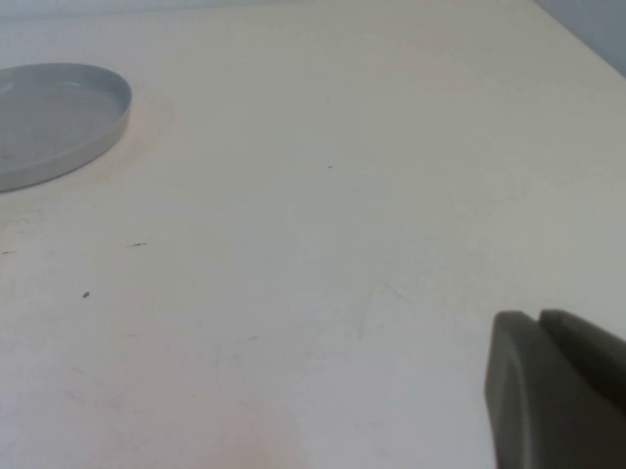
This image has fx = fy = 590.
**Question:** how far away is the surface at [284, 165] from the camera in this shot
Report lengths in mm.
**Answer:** Approx. 442mm

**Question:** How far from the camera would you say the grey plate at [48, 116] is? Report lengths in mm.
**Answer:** Approx. 503mm

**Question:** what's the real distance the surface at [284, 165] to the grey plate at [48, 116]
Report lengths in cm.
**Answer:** Approx. 21.5cm

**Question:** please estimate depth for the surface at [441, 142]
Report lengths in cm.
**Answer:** Approx. 46.3cm

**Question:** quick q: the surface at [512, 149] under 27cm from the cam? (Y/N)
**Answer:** N

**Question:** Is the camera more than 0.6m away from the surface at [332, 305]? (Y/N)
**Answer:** N

